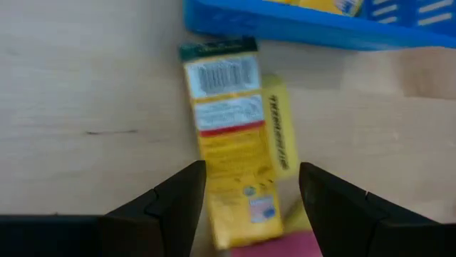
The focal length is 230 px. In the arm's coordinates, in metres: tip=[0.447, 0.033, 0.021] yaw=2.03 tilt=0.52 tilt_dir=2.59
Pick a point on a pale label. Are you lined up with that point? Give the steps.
Pale label: pixel (229, 112)
Spot straight below the gripper: (244, 168)
Gap right in the picture: about -0.007 m
Gap up in the picture: about 0.028 m
Picture right, in the arm's axes = (cos(yaw), sin(yaw)) = (cos(2.03), sin(2.03)) = (-0.443, 0.896)
Picture up, in the arm's axes = (-sin(yaw), cos(yaw)) = (-0.896, -0.443)
Move = gap right * picture right + gap up * picture up = -0.007 * (-0.443, 0.896) + 0.028 * (-0.896, -0.443) = (-0.022, -0.019) m
New position = tip + move = (0.447, 0.033) + (-0.022, -0.019) = (0.425, 0.014) m
Distance to move = sqrt((-0.022)^2 + (-0.019)^2) = 0.029 m
Lined up (within 0.02 m)? 0.029 >= 0.02, so no
